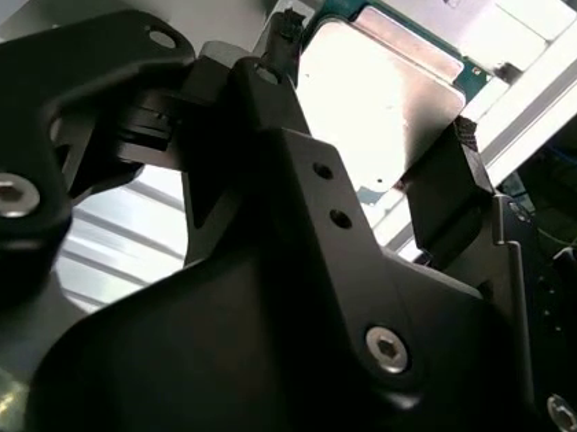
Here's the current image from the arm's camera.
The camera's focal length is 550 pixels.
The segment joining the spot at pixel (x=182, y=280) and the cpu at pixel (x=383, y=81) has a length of 9.5 centimetres.
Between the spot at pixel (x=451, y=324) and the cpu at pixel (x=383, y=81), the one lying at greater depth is the cpu at pixel (x=383, y=81).
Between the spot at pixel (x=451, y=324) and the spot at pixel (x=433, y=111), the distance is 8.2 centimetres.
